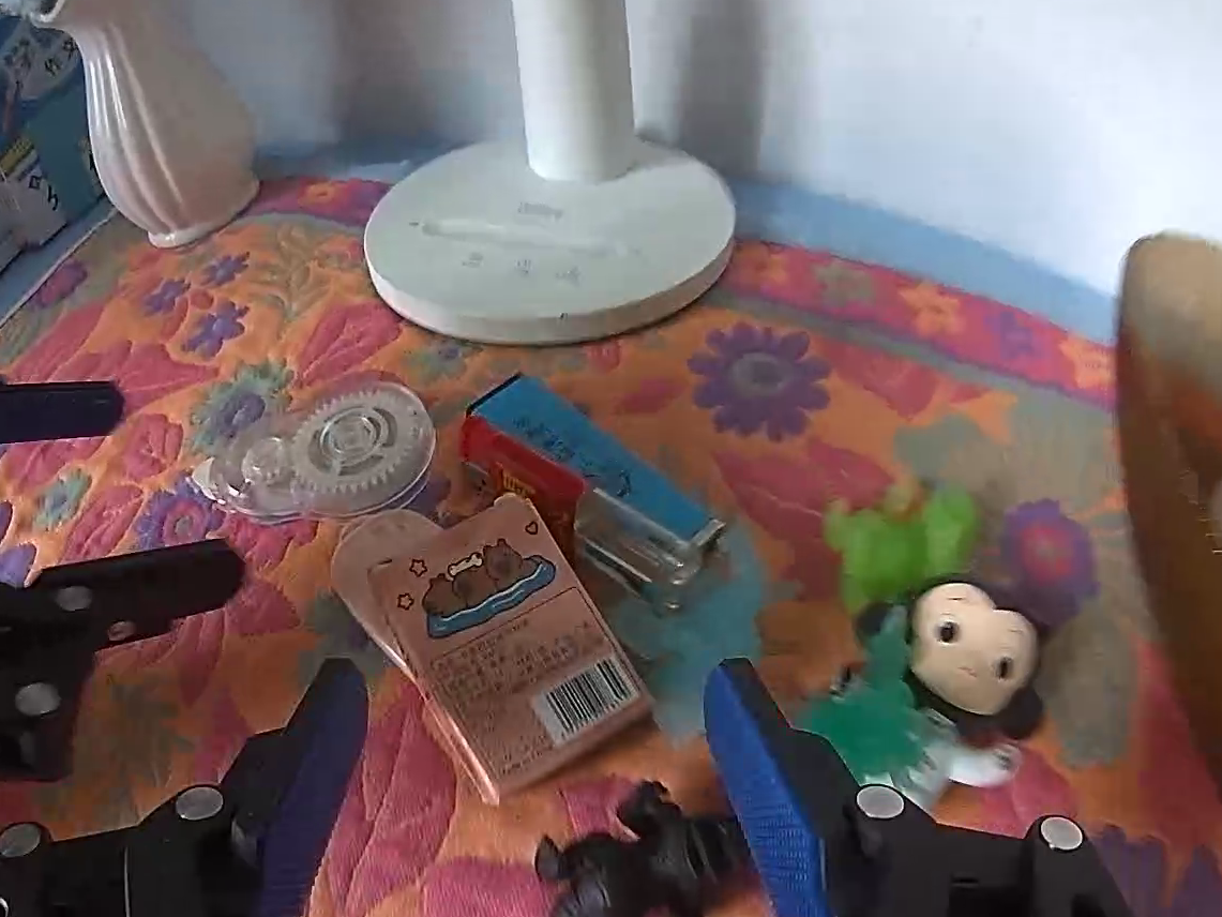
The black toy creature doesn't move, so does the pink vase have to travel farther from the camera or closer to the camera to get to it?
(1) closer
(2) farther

(1) closer

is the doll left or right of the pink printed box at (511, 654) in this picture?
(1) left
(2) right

(2) right

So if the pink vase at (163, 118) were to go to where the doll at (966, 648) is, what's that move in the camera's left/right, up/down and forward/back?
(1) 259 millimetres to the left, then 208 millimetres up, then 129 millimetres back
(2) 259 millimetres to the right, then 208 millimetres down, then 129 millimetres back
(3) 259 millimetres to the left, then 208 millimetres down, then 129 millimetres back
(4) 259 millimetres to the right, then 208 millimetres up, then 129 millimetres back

(2) 259 millimetres to the right, then 208 millimetres down, then 129 millimetres back

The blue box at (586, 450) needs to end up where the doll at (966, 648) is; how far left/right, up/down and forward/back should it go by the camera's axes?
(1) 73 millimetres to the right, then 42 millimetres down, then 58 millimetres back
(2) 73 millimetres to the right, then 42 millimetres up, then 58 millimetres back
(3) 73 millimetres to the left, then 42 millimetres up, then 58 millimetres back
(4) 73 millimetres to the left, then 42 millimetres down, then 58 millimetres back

(1) 73 millimetres to the right, then 42 millimetres down, then 58 millimetres back

